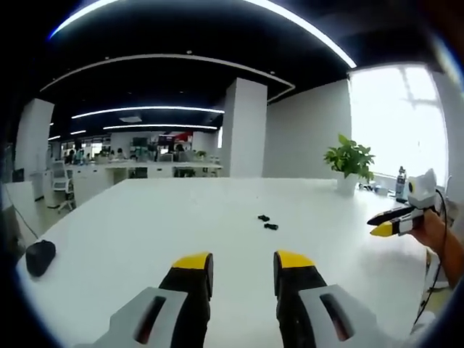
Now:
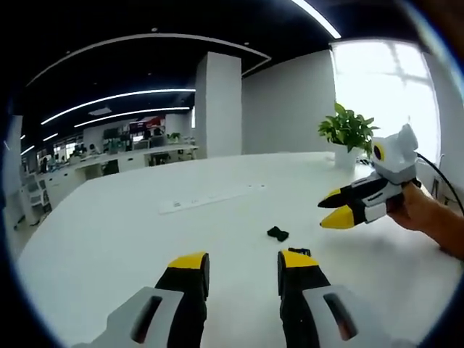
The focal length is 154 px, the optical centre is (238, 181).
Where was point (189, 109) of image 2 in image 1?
[216, 129]
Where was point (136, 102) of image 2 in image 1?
[166, 116]
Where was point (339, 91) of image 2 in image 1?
[354, 120]
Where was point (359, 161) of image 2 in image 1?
[363, 187]
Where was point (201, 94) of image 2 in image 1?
[228, 116]
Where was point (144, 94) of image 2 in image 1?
[175, 110]
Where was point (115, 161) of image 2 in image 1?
[144, 168]
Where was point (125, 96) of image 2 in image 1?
[156, 108]
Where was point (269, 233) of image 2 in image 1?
[259, 216]
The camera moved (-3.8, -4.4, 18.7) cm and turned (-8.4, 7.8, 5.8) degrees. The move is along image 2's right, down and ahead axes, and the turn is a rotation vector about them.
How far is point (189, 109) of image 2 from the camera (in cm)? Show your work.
In image 1: (216, 129)
Lens distortion: too large to triangulate
Estimated depth ≈ 447.4 cm
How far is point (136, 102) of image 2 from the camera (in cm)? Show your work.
In image 1: (166, 116)
Lens distortion: too large to triangulate
Estimated depth ≈ 365.2 cm
